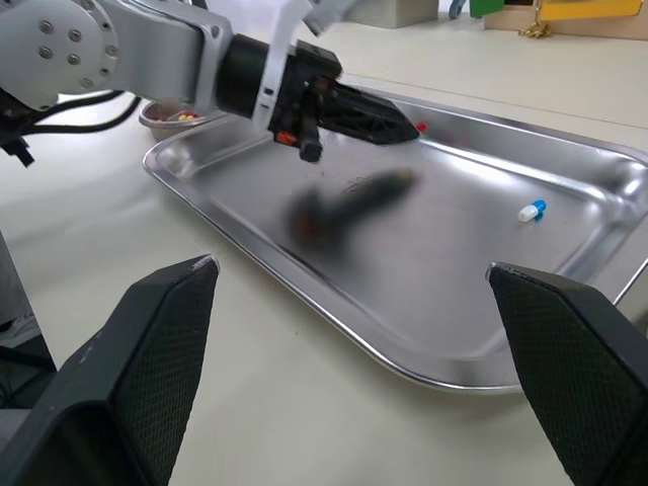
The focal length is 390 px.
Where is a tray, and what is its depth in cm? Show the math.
Location: (406, 291)
Edge pixels: (167, 186), (626, 288)
Size in pixels = sqrt((626 - 167)^2 + (288 - 186)^2) = 470 px
True size ≈ 24.9 cm
Distance from the camera = focal length * true size / size in pixels = 390 * 24.9 / 470 = 20.7 cm
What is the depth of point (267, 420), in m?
0.143
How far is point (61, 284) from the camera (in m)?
0.223
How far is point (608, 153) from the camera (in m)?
0.228
